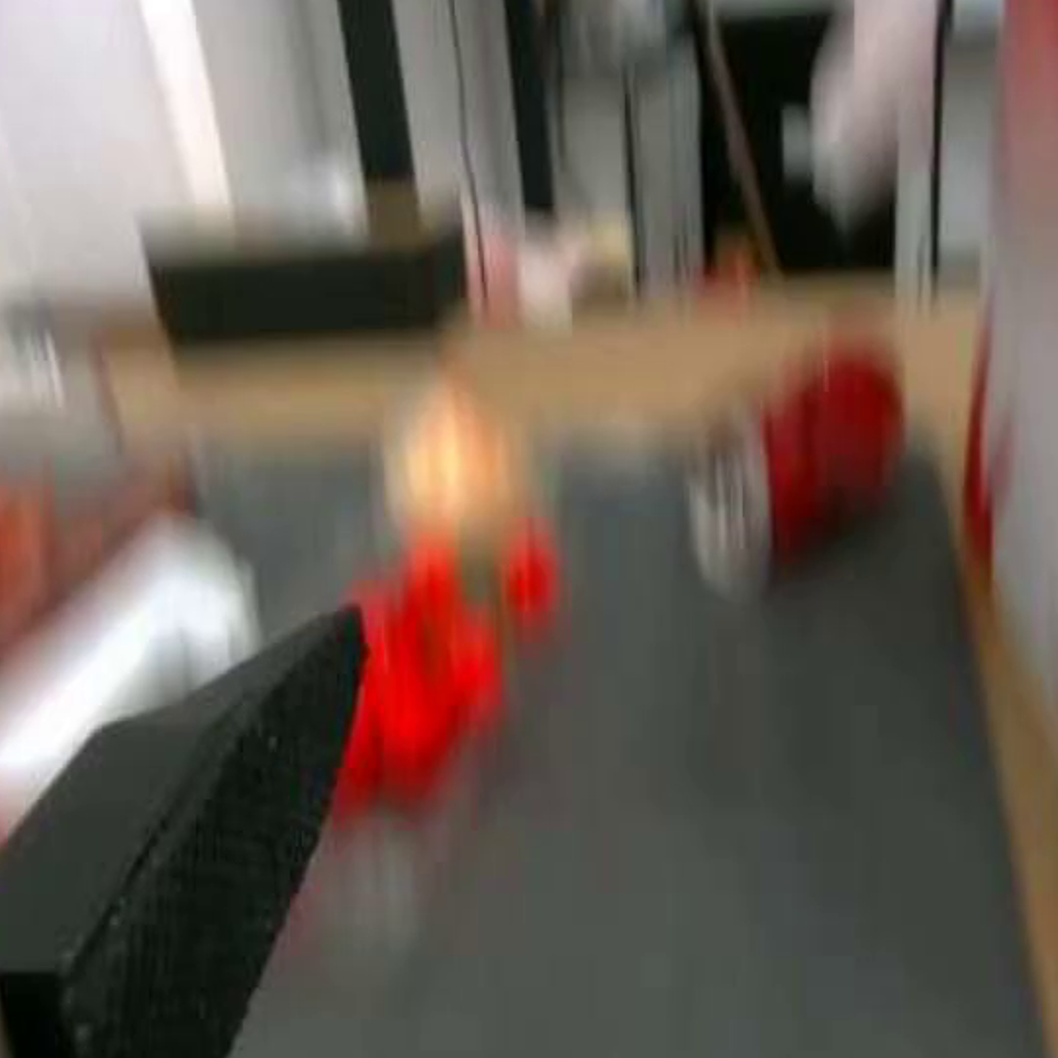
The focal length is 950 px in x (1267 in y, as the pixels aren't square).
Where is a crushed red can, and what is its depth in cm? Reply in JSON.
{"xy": [800, 465], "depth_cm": 45.0}
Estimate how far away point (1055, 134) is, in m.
0.27
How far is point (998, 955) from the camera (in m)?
0.28
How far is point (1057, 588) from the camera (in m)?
0.29
